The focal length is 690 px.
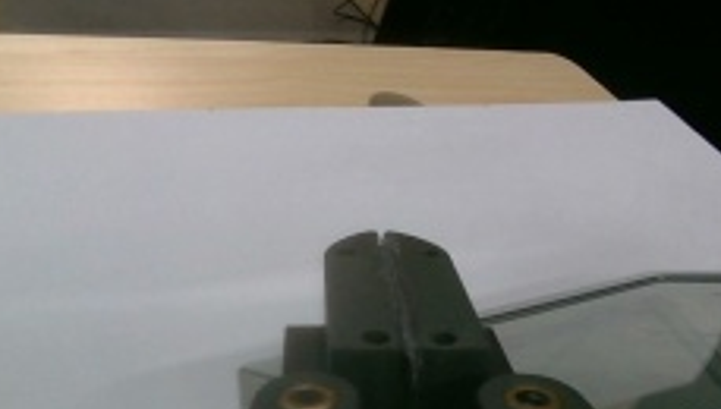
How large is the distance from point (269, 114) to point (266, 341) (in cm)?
15.3

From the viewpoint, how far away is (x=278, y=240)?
29.7 centimetres

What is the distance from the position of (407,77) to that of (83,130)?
0.872ft

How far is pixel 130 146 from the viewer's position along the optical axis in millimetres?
309

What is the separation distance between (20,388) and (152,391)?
4.1 centimetres

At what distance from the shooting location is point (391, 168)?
372 millimetres

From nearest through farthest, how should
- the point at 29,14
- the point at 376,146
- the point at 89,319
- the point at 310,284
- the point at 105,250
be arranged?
1. the point at 89,319
2. the point at 105,250
3. the point at 310,284
4. the point at 376,146
5. the point at 29,14

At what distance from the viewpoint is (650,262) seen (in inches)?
15.43

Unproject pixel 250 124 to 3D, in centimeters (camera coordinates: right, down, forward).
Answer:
(-5.8, -4.1, 35.5)

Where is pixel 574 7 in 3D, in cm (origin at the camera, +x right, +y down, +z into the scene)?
(39.2, -36.1, 131.3)

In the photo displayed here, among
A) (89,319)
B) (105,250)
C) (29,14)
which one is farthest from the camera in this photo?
(29,14)

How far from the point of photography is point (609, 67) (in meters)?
1.244

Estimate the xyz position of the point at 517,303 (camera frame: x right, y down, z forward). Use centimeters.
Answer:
(7.3, 4.7, 32.4)

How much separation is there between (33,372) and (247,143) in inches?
6.46

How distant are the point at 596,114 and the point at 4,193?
410 millimetres

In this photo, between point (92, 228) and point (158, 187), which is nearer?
point (92, 228)

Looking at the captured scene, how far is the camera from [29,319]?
0.733 feet

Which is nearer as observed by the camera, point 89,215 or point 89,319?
point 89,319

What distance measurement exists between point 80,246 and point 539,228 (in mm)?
239

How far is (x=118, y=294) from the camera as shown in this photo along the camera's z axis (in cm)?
24.5

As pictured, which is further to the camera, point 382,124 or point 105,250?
point 382,124

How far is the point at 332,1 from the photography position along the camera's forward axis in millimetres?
2164

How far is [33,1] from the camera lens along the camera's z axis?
1628mm
